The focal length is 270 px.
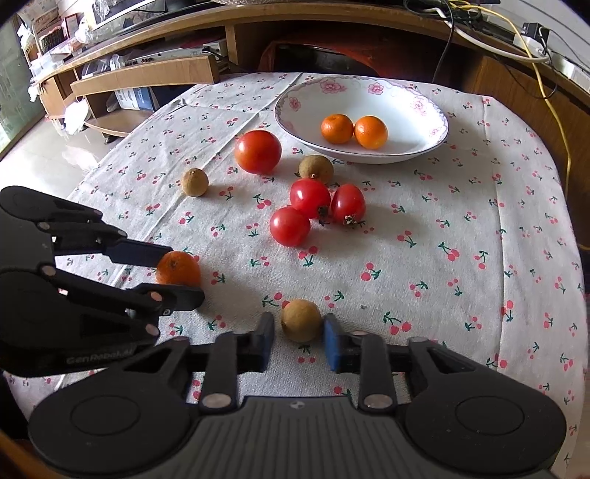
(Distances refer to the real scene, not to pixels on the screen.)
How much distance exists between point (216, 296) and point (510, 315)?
219 mm

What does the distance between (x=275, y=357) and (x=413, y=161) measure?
0.733 ft

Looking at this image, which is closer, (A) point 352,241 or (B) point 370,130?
(A) point 352,241

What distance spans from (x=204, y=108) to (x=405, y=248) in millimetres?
329

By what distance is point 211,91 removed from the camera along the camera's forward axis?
380 mm

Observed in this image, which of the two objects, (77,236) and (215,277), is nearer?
(77,236)

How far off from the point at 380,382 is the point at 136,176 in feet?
1.040

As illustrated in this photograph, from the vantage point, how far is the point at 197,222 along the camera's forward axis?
22.4 centimetres

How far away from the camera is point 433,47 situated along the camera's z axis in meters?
0.377

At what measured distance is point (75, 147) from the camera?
0.988 m

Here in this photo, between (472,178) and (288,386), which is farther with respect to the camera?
(472,178)

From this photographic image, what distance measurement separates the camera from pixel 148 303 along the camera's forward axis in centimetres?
12.5

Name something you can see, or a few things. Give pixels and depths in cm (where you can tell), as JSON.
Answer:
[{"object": "yellow cable", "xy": [553, 110]}, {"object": "brown longan", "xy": [301, 320], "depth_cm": 13.7}]

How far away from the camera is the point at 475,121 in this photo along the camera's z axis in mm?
280

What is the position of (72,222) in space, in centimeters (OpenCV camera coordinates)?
(-13.7, -2.0, 12.5)

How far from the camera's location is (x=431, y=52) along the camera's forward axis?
0.387 meters

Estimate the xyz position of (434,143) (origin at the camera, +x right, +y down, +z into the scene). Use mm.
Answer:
(125, -102, 212)

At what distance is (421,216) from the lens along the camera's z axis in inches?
8.33
